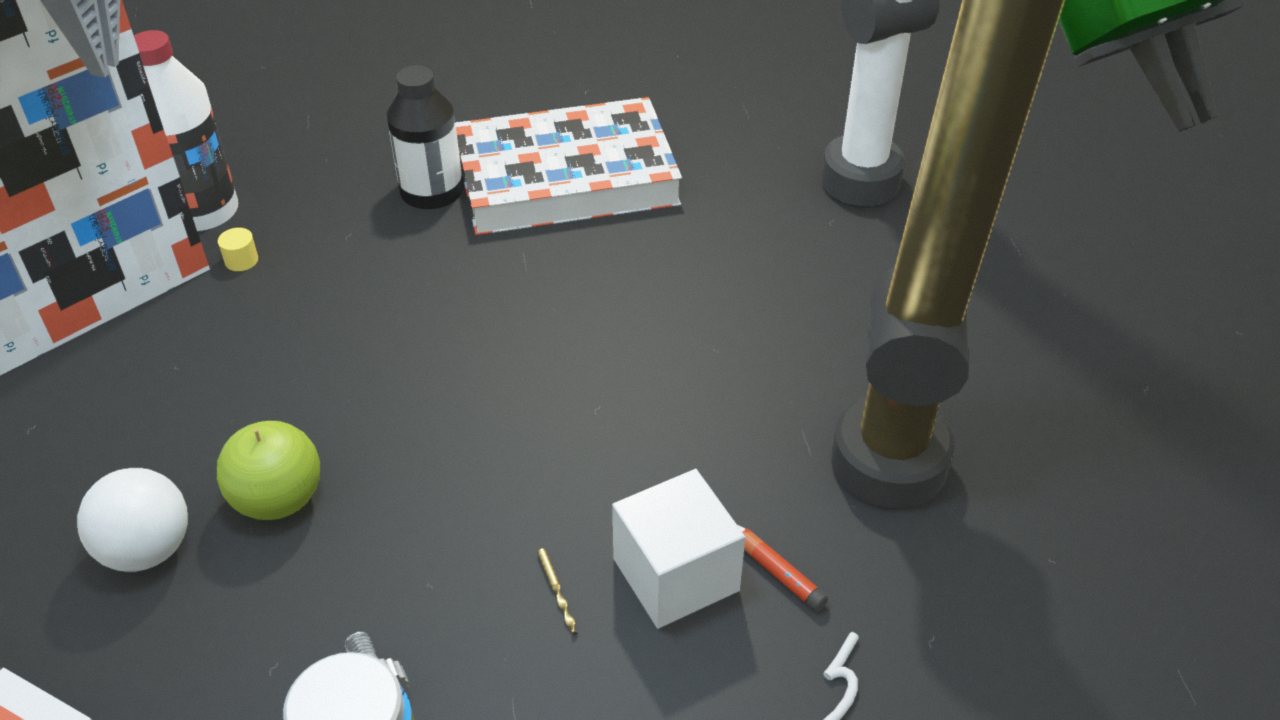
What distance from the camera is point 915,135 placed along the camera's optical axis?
1.171 m

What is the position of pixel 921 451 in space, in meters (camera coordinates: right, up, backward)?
(0.191, -0.062, -0.857)

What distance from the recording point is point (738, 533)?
78.0cm

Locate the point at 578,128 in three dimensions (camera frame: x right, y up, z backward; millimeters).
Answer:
(-55, 207, -1127)

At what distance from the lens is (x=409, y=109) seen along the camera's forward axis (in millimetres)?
1032

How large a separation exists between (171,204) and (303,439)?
0.259m

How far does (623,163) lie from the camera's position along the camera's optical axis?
109.1 centimetres

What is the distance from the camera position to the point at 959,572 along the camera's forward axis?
2.734 feet

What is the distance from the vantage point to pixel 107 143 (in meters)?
0.912

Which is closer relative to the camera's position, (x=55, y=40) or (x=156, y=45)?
(x=55, y=40)

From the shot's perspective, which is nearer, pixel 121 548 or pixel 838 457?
pixel 121 548

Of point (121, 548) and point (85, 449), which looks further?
point (85, 449)

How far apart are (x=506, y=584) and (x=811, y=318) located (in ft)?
1.103

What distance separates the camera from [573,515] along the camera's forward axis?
865 mm

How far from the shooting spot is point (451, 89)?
4.007ft

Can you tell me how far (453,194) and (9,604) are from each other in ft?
1.576

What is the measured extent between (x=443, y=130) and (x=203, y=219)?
219 mm
